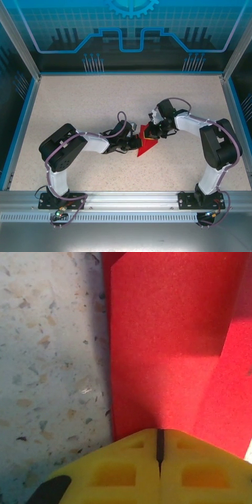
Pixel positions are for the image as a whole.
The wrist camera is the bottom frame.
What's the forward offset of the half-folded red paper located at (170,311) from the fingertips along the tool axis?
1.2 centimeters
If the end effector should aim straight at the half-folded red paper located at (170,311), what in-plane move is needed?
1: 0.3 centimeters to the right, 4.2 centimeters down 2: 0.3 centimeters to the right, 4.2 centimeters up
2: 0.3 centimeters to the right, 4.2 centimeters up
